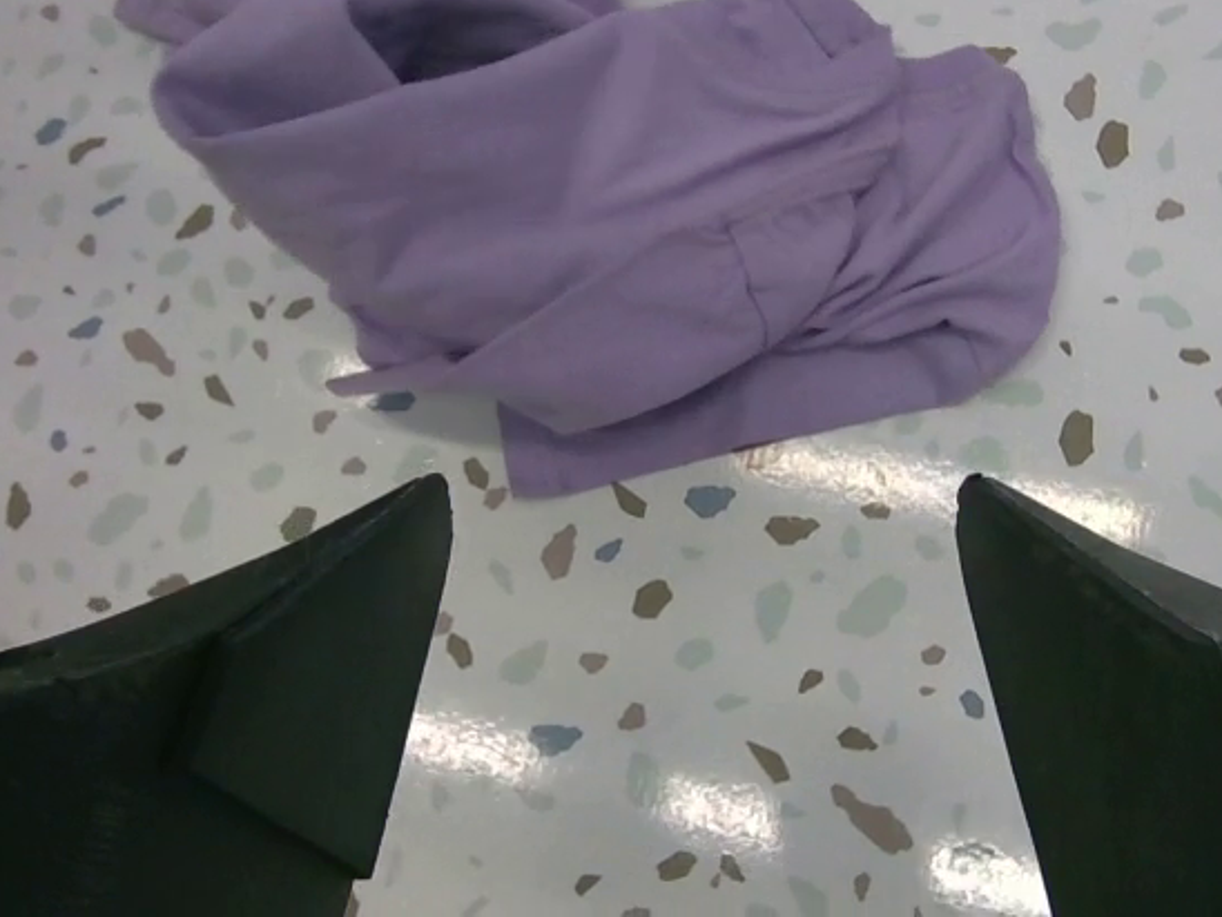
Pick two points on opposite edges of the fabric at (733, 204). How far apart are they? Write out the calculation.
True size ≈ 28.3 cm
Edges: (219, 185), (1055, 217)
Size in the image = sqrt((1055 - 219)^2 + (217 - 185)^2) = 837 px
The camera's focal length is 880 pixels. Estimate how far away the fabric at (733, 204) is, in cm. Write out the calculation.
Depth = focal length * true size / size in the image = 880 * 28.3 / 837 = 29.8 cm
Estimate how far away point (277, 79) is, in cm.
25.6
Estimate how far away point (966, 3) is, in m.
0.364
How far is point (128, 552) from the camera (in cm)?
35.2
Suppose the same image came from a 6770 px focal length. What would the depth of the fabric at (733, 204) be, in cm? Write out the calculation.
Depth = focal length * true size / size in the image = 6770 * 28.3 / 837 = 228.9 cm
